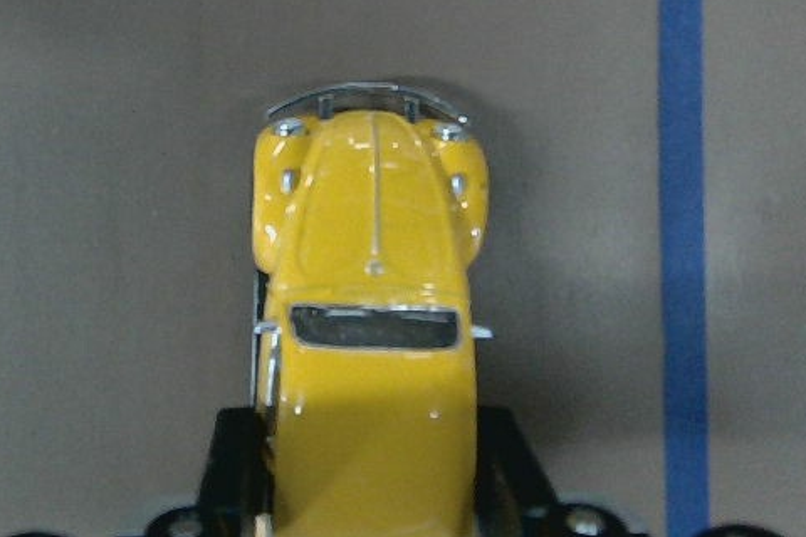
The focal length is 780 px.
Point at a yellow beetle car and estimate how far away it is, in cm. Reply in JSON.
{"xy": [368, 208], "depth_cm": 14.7}
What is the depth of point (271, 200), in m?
0.156
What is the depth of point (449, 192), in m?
0.155
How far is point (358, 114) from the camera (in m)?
0.158
